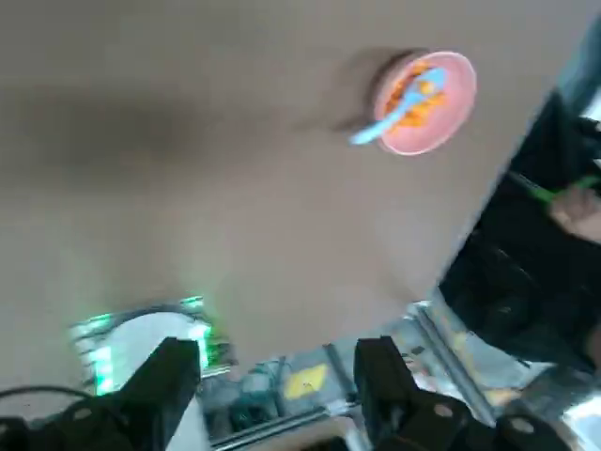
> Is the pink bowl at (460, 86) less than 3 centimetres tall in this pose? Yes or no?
no
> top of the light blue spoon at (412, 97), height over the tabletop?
It reaches 6 centimetres.
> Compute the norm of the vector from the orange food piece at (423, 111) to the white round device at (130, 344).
My estimate is 55 centimetres.
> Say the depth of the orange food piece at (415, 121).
About 50 centimetres from the camera.
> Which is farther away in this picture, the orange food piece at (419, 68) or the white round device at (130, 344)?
Looks like the white round device.
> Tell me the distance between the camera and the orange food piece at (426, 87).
The depth is 46 centimetres.
